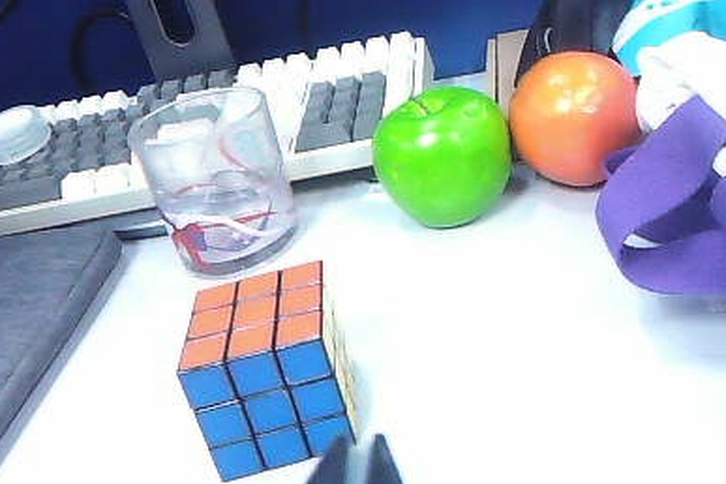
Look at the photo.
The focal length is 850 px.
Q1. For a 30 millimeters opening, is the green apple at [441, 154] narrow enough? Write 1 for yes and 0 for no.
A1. 0

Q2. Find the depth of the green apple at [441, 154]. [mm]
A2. 464

